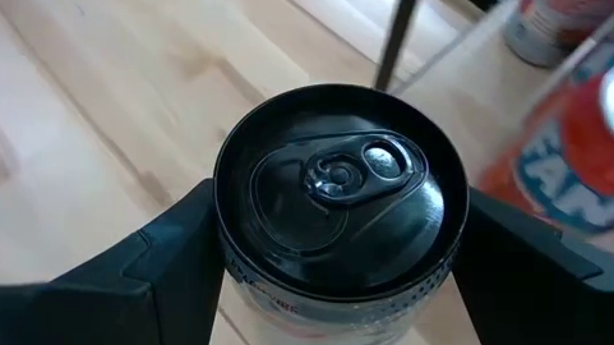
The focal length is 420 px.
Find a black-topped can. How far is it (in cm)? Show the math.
Position in the image: (341, 183)
Edge pixels: (221, 224), (464, 224)
Apparent span = 464 − 221 = 243 px
Physical span ≈ 4.9 cm
Depth = focal length × physical span ÷ apparent span = 420 × 4.9 ÷ 243 = 8.5 cm
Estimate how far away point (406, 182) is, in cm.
8.9
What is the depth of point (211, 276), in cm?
8.6
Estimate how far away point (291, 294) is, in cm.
7.5
